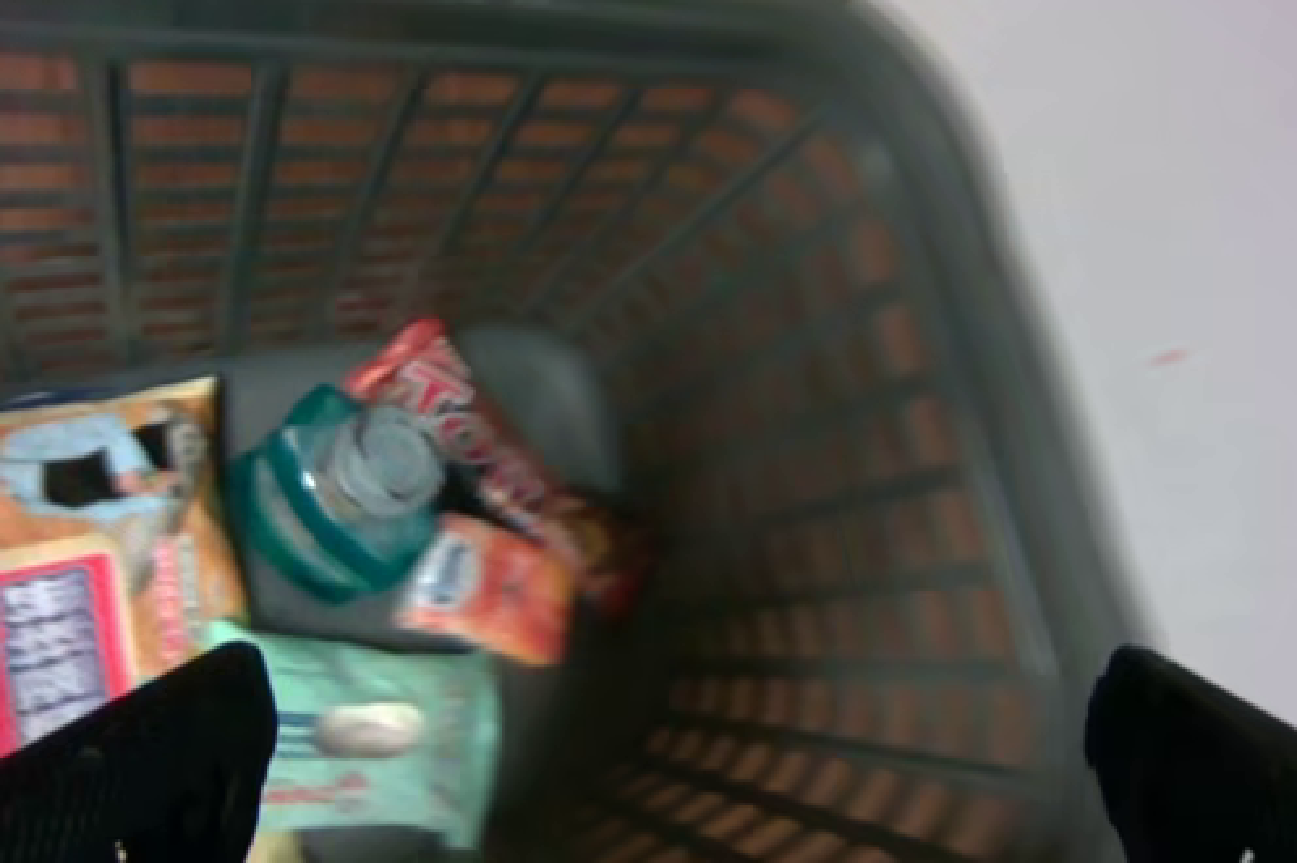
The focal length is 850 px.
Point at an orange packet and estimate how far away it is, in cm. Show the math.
Pixel: (492, 589)
Endpoints: (476, 645), (509, 535)
Apparent size = sqrt((509 - 476)^2 + (645 - 535)^2) = 115 px
Actual size ≈ 5.2 cm
Depth = focal length * actual size / apparent size = 850 * 5.2 / 115 = 38.4 cm
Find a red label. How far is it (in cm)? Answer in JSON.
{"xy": [45, 615], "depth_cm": 30.0}
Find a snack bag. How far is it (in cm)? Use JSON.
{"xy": [32, 558], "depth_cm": 29.9}
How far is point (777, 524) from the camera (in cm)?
37.8
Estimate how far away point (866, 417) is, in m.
0.326
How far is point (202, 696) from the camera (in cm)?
8.7
